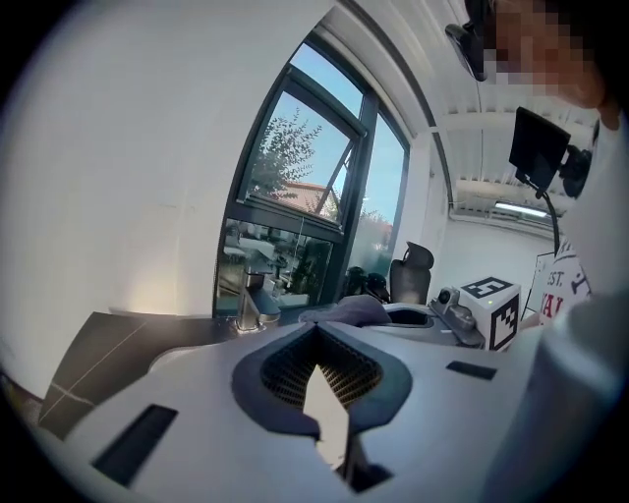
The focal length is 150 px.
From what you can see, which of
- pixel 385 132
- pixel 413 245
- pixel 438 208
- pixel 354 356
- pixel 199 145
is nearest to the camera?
pixel 354 356

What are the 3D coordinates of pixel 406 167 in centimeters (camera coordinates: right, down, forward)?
(118.0, -106.9, 159.5)

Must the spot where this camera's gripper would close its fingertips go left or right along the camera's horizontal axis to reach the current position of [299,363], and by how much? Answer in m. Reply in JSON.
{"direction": "left", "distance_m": 0.018}

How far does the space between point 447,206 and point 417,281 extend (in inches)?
132.30

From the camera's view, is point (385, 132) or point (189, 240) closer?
point (189, 240)

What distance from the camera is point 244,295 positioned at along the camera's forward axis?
12.69 inches

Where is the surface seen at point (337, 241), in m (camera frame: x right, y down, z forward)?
(0.160, -0.064, 1.028)

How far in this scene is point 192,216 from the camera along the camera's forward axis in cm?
29.0

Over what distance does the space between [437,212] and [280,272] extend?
2.650 metres

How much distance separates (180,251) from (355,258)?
1.335 metres

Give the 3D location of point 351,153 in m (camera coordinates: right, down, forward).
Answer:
(0.284, -0.751, 1.020)

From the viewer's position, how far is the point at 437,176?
201.4 cm

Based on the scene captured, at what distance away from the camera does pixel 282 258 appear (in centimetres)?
94.3

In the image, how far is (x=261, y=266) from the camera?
34.8 cm

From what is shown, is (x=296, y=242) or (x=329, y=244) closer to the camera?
(x=296, y=242)

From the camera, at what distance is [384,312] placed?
0.501ft

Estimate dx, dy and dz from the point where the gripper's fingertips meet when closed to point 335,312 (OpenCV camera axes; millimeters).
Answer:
(14, 14, 41)

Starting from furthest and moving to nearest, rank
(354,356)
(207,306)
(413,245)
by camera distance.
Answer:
(413,245)
(207,306)
(354,356)

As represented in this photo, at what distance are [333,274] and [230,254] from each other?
28.00 inches

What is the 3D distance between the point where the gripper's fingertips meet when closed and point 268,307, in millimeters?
194

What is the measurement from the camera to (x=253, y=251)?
2.671 feet

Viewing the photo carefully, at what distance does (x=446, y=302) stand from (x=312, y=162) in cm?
95.3

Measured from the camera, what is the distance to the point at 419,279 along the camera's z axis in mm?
940

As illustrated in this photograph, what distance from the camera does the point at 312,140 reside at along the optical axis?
811 mm

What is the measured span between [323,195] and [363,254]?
31.55 inches

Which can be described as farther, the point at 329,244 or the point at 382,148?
the point at 382,148

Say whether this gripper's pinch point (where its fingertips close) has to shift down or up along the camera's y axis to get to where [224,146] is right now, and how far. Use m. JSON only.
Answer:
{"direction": "up", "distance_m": 0.312}
